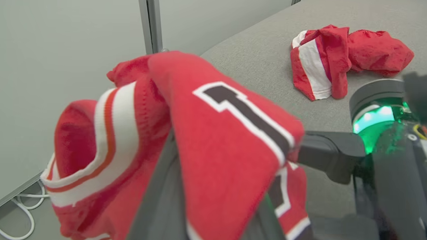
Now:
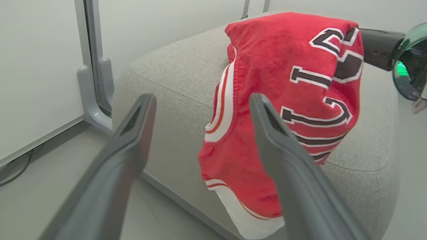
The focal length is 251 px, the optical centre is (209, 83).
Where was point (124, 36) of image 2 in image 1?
[181, 27]
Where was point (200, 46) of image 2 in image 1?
[259, 44]
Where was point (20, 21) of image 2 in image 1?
[95, 26]
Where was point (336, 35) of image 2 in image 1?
moved
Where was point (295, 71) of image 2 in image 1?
hidden
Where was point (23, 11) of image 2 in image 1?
[97, 17]
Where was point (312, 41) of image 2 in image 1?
moved
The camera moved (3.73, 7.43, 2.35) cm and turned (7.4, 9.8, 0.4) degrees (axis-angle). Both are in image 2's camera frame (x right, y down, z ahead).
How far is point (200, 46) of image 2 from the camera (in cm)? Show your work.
In image 1: (259, 44)
Lens distortion: small
Without the rotation = (259, 44) rotated by (-7.4, -9.8, -0.4) degrees = (215, 77)
Shift in y = 77 - 46 = 31 px
Pixels from centre = 77 - 83 = -6 px
Depth = (focal length × move down - pixels from centre × move ahead) / shift = (251 × 7.43 - (-6) × 2.35) / 31 = (1864.93 - (-14.1)) / 31 = 1879.03 / 31 = 60.6 cm
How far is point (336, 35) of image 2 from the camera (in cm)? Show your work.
In image 1: it moved, so can't triangulate
Depth by eye ≈ 18.3 cm
